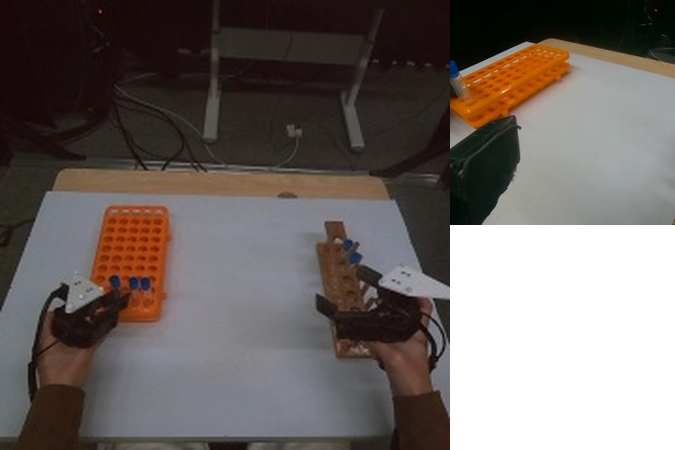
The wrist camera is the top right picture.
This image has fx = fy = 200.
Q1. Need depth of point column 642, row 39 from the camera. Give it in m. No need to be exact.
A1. 1.7

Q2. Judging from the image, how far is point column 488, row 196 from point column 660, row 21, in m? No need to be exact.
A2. 2.2

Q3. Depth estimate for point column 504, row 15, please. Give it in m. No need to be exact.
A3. 1.3

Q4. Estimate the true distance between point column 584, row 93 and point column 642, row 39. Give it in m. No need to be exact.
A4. 1.6

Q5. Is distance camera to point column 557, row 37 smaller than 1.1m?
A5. No.

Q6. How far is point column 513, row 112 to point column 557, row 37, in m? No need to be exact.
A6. 1.4

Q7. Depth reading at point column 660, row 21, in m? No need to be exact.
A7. 1.8

